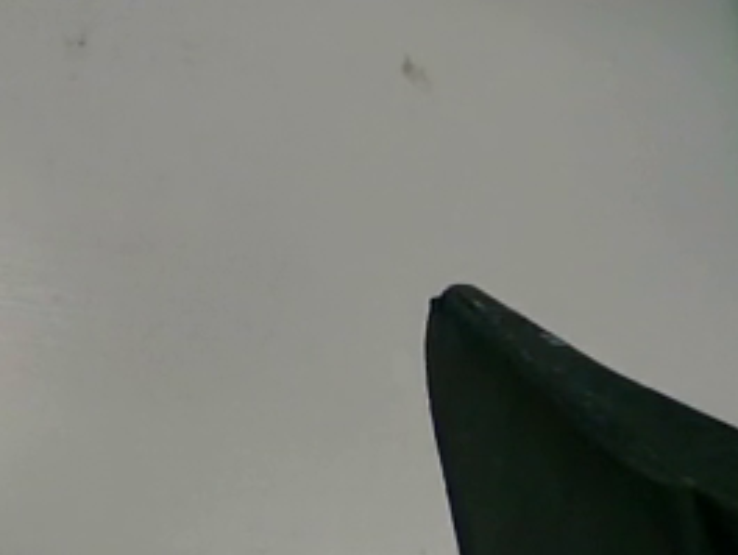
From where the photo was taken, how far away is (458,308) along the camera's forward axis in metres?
0.141

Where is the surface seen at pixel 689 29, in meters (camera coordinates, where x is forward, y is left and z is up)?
(0.728, -0.200, 0.159)

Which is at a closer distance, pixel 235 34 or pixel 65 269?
pixel 65 269

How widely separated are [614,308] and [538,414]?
52.7 centimetres

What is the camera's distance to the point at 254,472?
20.24 inches

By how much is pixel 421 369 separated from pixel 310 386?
61 mm

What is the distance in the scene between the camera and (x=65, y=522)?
0.471 metres

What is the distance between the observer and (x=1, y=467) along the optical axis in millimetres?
468

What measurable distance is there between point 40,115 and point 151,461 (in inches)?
7.14

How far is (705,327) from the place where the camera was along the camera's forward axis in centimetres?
64.6

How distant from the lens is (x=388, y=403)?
1.816ft

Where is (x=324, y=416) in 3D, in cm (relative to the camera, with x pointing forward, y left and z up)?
(53.7, 2.3, -6.6)

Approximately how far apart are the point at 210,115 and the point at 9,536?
23.7 cm

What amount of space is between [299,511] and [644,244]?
0.860 feet

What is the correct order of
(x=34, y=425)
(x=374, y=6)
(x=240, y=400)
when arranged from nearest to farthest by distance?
1. (x=34, y=425)
2. (x=240, y=400)
3. (x=374, y=6)

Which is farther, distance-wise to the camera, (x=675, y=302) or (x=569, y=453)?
(x=675, y=302)

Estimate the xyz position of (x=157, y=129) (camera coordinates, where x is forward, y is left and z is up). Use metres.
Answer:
(0.555, 0.109, 0.076)

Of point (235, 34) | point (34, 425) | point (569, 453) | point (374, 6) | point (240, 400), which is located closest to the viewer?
point (569, 453)

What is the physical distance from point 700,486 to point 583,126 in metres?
0.596

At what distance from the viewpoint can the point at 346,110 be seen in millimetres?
605

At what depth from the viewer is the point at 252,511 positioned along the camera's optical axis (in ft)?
1.664

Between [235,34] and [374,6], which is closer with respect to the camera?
[235,34]

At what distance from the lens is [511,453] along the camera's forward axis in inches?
4.72
